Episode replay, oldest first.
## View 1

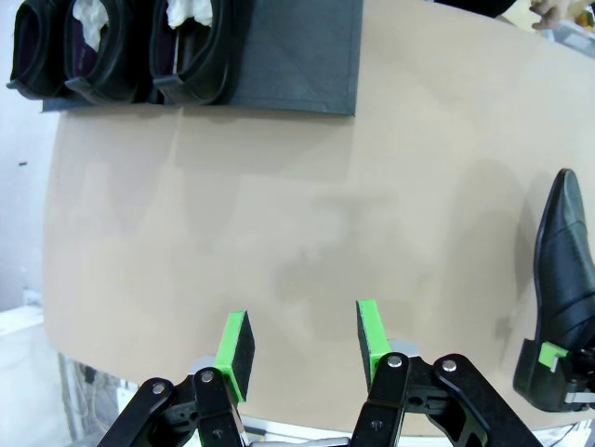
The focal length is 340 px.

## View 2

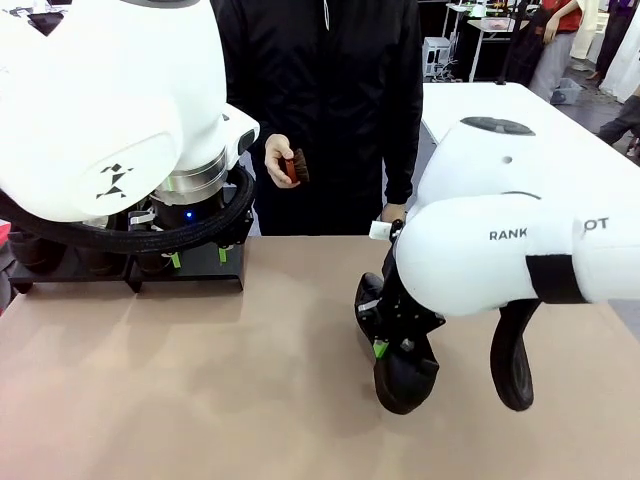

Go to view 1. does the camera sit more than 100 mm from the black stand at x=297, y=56 yes
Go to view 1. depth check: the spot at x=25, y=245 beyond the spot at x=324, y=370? yes
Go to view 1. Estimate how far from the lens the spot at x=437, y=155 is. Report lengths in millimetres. 378 mm
